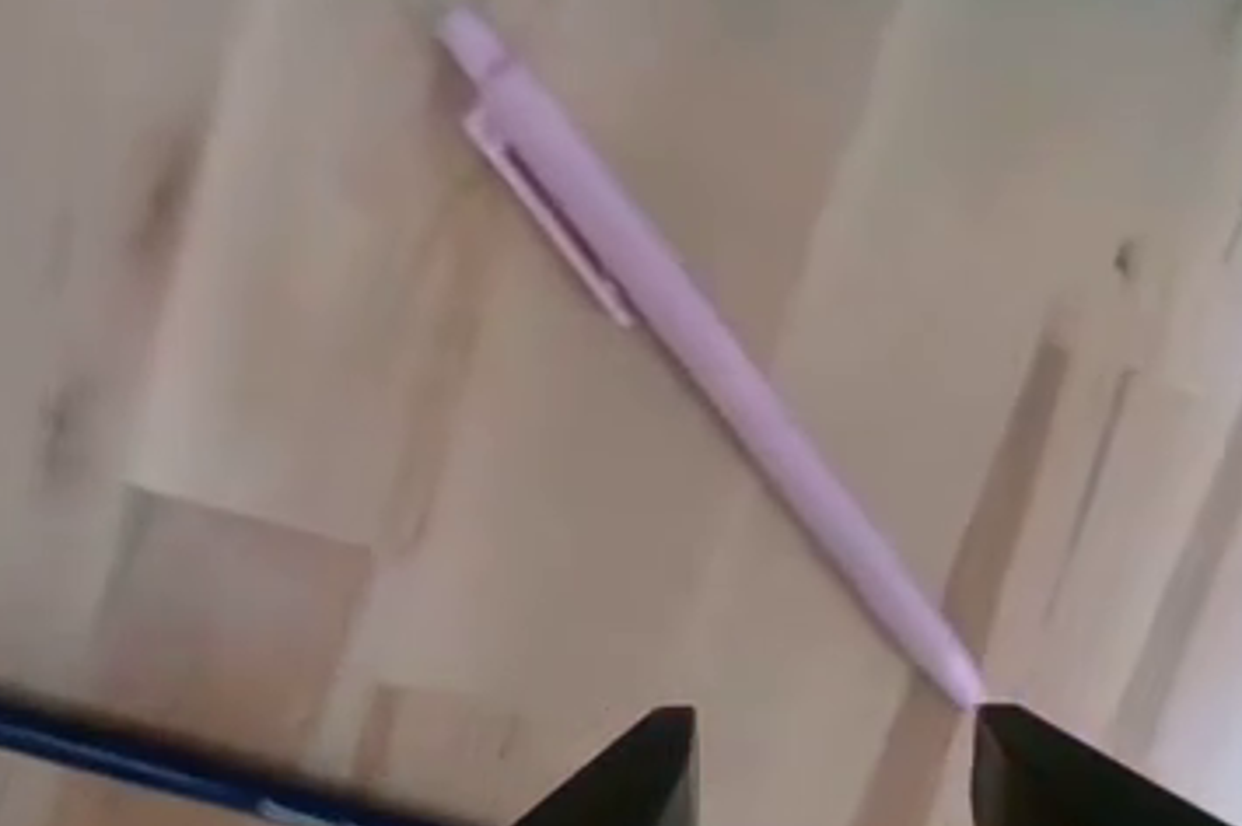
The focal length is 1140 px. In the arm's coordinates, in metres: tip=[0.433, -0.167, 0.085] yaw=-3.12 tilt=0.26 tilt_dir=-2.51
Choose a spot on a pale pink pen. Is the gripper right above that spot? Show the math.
Pale pink pen: at (523, 131)
Where the gripper would land: (691, 553)
Gap right in the image ≈ -0.027 m
Gap up in the image ≈ 0.068 m
Image right, in the arm's axes = (cos(yaw), sin(yaw)) = (cos(-3.12), sin(-3.12)) = (-1.000, -0.022)
Image up, in the arm's axes = (-sin(yaw), cos(yaw)) = (0.022, -1.000)
Move = gap right · image right + gap up · image up = -0.027 · (-1.000, -0.022) + 0.068 · (0.022, -1.000) = (0.028, -0.067) m
New position = tip + move = (0.433, -0.167) + (0.028, -0.067) = (0.461, -0.234) m
Distance to move = √(0.028² + (-0.067)²) = 0.073 m
Lined up (within 0.02 m)? 0.073 ≥ 0.02, so no
